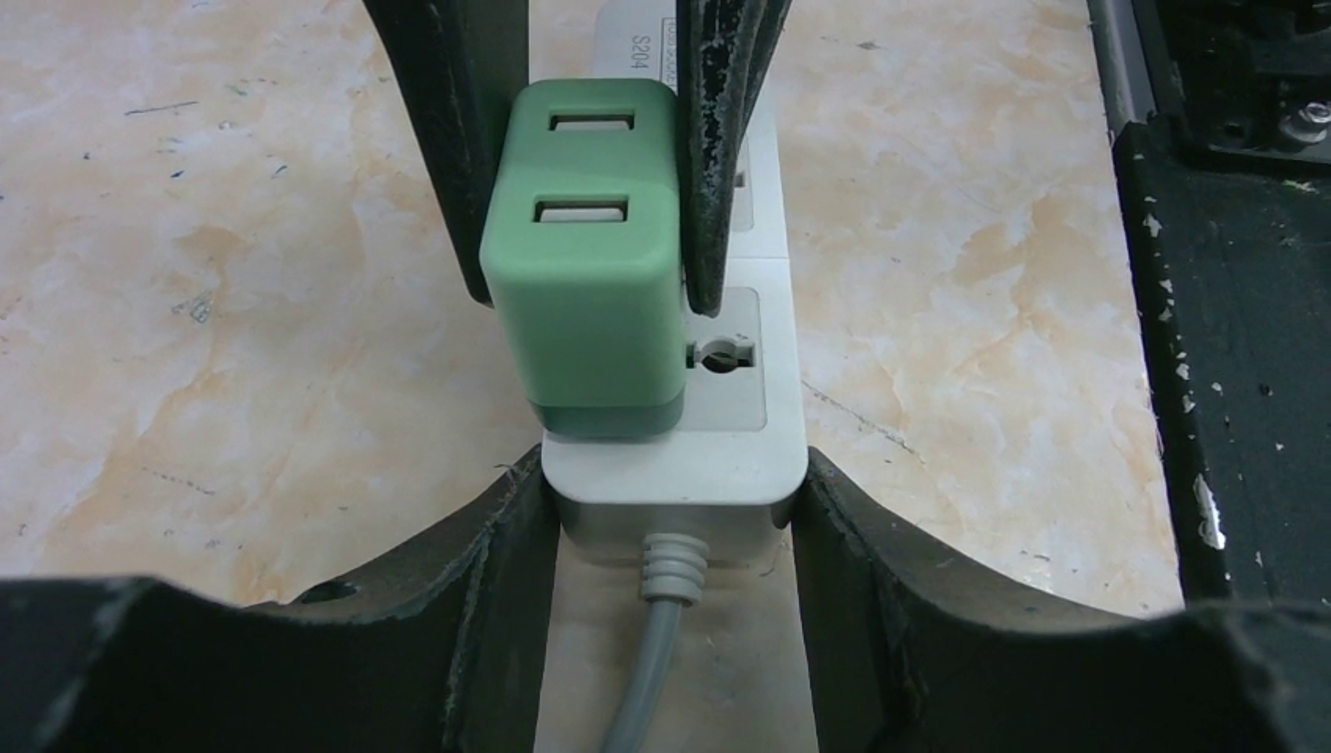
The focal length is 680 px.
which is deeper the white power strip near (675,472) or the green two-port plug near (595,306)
The white power strip
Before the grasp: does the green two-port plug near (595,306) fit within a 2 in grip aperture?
Yep
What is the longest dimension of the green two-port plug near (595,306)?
About 1.9 in
